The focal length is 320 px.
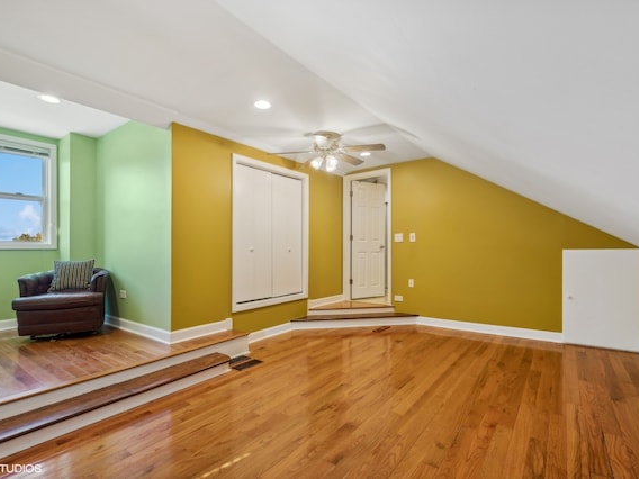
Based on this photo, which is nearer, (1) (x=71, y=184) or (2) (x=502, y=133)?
(2) (x=502, y=133)

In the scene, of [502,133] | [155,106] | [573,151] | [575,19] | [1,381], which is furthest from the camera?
[155,106]

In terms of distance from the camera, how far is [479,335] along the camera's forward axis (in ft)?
14.2

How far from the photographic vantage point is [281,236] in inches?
179

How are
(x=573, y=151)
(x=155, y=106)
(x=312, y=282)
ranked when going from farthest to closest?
1. (x=312, y=282)
2. (x=155, y=106)
3. (x=573, y=151)

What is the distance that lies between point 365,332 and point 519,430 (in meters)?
2.49

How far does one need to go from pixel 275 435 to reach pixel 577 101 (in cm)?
224

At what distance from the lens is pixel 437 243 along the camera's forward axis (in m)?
4.81

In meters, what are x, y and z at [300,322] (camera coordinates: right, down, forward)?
(-0.28, 1.20, 4.63)

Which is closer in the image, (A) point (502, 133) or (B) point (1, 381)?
(A) point (502, 133)

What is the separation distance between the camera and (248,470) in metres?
1.73

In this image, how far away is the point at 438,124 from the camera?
2125 millimetres

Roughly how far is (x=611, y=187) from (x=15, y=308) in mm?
4908

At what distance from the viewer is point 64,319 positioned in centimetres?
335

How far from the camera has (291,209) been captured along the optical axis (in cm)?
471

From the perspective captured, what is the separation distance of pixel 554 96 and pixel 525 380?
9.59 ft

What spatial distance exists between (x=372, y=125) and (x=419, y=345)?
2.66 metres

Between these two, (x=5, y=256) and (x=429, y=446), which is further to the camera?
(x=5, y=256)

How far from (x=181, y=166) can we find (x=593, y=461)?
13.0 feet

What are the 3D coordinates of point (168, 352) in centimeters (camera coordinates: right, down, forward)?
(-144, 107, 297)

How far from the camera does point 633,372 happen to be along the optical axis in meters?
3.12

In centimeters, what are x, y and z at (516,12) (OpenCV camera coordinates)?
(37, -43, 61)

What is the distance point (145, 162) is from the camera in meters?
3.58
